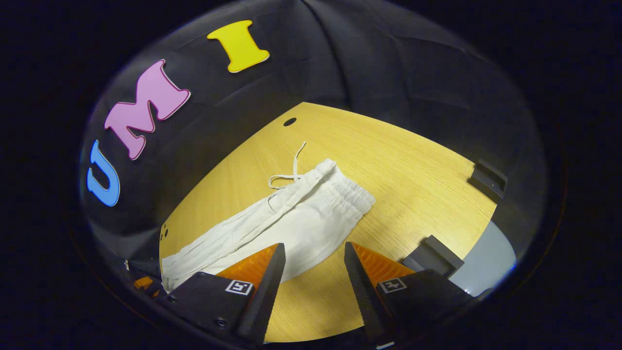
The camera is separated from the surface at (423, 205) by 7 inches.
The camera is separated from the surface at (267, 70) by 17 inches.
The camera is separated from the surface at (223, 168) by 21 inches.
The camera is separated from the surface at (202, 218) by 16 inches.
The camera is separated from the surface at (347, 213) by 9 inches.
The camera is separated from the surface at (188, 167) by 19 inches.
